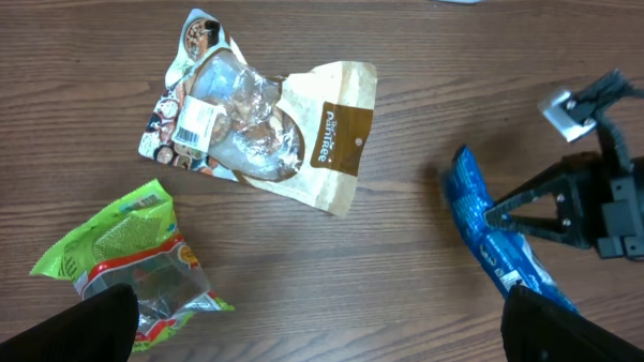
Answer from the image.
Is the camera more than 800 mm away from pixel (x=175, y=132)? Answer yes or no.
No
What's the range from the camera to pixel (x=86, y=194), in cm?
That's 34.9 cm.
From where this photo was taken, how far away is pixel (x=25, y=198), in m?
Looks like 0.339 m.
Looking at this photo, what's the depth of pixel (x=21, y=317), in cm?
33.3 cm, roughly.
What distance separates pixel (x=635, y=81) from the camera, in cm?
46.6 cm from the camera.
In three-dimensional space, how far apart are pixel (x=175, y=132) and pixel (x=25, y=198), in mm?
I get 166 mm.
